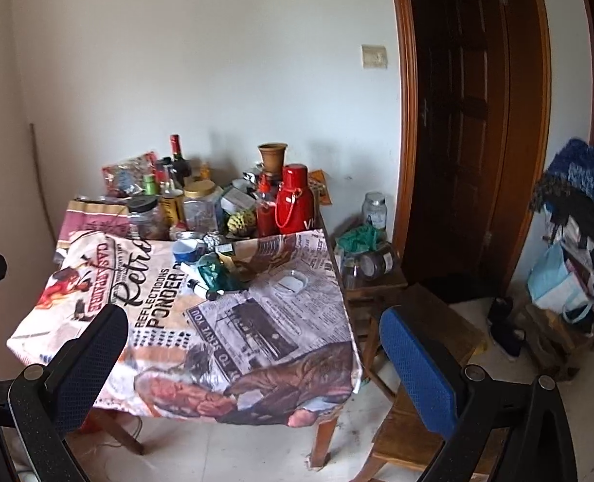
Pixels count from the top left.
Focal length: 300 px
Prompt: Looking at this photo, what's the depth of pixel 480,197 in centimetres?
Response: 156.0cm

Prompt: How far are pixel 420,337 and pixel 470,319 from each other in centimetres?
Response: 165.2cm

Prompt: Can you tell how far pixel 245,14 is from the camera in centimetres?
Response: 75.9cm

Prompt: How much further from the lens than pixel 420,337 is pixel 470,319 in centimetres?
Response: 131.4cm

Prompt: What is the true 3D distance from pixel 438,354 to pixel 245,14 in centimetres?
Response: 104.0cm

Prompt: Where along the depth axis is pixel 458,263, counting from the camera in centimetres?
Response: 183.8cm

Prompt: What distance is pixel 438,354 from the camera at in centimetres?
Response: 8.4cm

